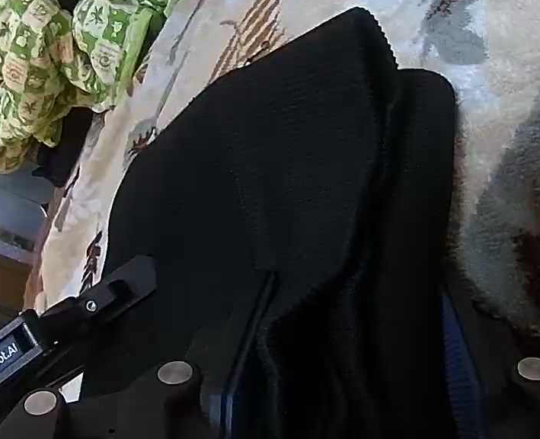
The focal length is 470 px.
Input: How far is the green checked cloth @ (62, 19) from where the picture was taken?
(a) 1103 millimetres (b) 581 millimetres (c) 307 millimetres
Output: (b)
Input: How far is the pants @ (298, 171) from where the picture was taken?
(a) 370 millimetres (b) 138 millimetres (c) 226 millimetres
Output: (b)
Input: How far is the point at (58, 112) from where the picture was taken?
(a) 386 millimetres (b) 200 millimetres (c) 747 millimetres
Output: (c)
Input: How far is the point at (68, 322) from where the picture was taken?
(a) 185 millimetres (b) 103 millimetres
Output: (a)
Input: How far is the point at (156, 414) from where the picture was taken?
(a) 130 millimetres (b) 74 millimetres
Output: (b)
